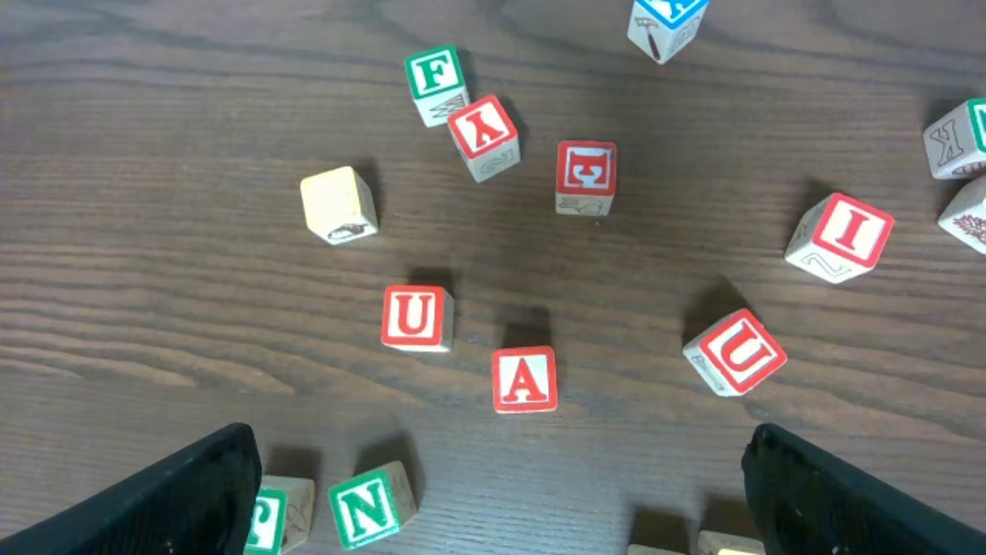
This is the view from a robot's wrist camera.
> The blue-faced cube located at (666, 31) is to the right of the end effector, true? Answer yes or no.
Yes.
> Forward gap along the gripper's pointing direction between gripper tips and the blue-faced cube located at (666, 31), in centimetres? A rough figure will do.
~24 cm.
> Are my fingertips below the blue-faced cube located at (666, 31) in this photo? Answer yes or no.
Yes.
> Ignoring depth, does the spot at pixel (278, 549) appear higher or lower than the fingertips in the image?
Lower.
